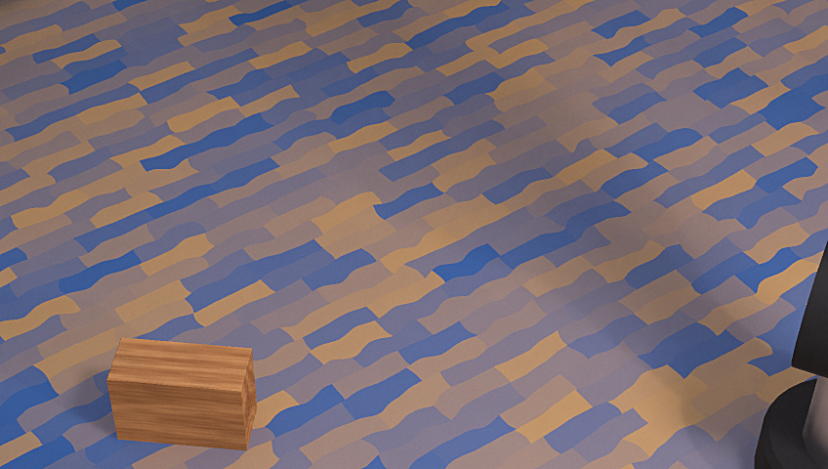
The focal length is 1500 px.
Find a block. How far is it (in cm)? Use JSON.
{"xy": [183, 393], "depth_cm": 89.6}
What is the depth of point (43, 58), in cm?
123.4
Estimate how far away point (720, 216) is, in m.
1.09
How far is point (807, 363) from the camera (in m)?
0.81
